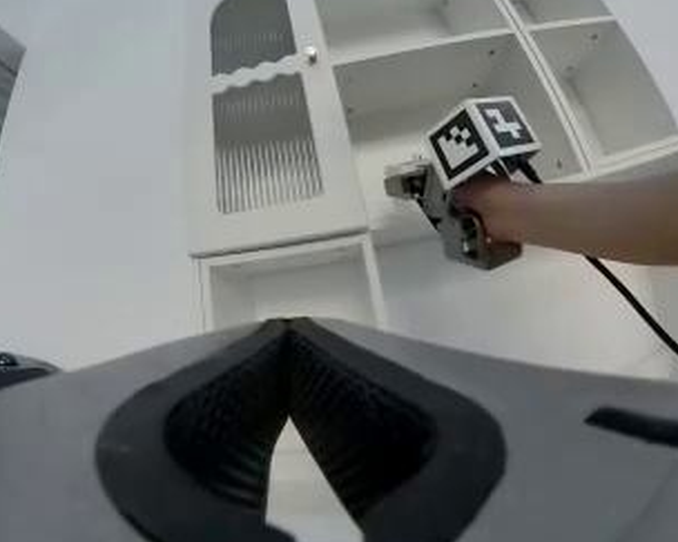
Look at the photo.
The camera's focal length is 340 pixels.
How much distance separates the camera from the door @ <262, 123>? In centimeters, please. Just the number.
53.7

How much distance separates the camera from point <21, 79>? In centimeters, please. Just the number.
87.4

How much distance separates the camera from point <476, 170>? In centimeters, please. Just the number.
29.8

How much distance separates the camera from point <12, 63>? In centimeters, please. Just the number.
94.3

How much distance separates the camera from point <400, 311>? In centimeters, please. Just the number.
78.0

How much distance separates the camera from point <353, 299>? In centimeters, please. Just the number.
78.2

